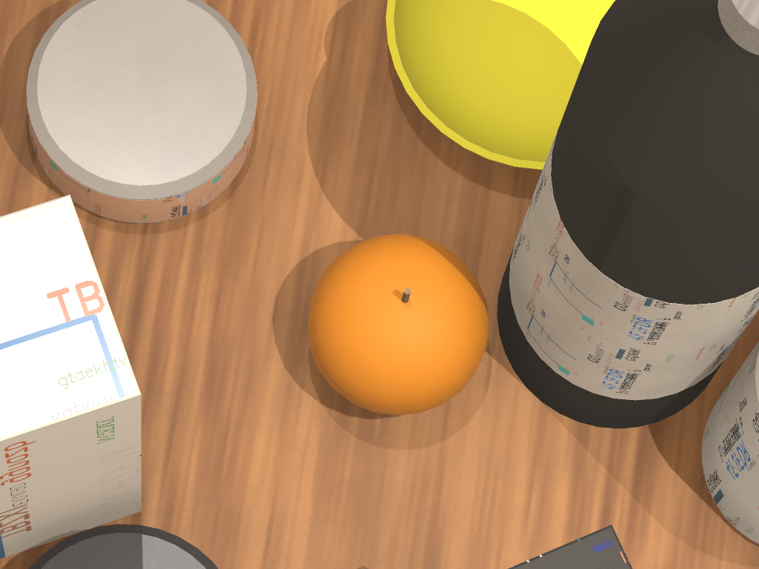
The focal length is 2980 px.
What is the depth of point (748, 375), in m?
1.018
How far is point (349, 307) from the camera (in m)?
1.054
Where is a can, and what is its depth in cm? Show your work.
Pixel: (141, 107)
Endpoints: (27, 111), (255, 111)
Size in pixels = 255 - 27 = 228 px
Physical size ≈ 8.3 cm
Distance = focal length * physical size / size in pixels = 2980 * 8.3 / 228 = 108.5 cm
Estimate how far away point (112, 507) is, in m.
1.060
